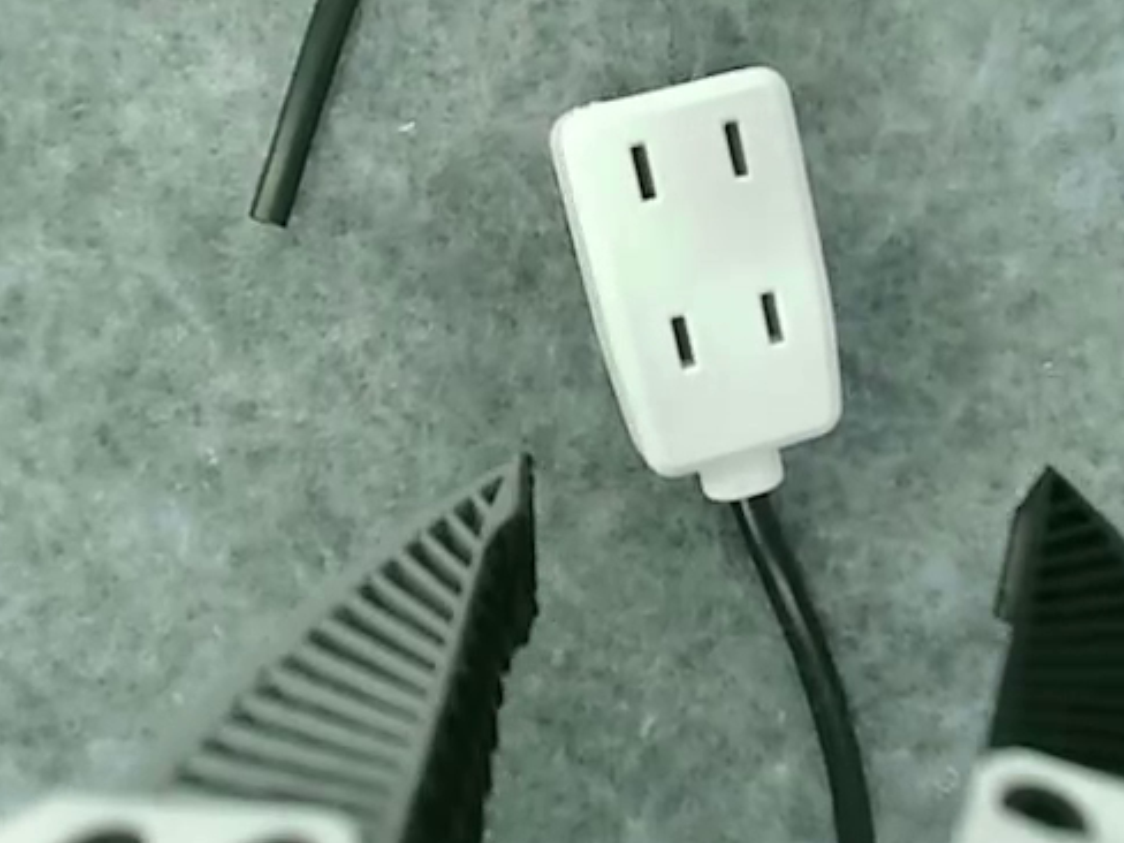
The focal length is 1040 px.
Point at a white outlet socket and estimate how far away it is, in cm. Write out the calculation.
Position in the image: (705, 275)
Opposite edges: (662, 89), (755, 493)
Span in pixels = sqrt((755 - 662)^2 + (493 - 89)^2) = 415 px
Actual span: about 5.6 cm
Depth = focal length * actual span / span in pixels = 1040 * 5.6 / 415 = 14.0 cm
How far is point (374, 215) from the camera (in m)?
0.146
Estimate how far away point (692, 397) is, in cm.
13.2
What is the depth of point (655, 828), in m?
0.150
